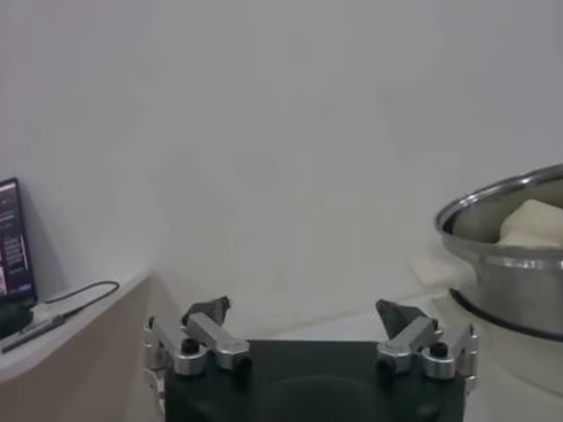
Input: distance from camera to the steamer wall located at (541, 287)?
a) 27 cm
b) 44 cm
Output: a)
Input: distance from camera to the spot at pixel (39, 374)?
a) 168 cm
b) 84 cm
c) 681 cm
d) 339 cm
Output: b)
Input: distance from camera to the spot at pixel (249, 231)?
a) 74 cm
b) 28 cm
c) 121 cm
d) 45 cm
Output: a)
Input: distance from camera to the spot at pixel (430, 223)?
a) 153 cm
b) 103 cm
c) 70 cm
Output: c)
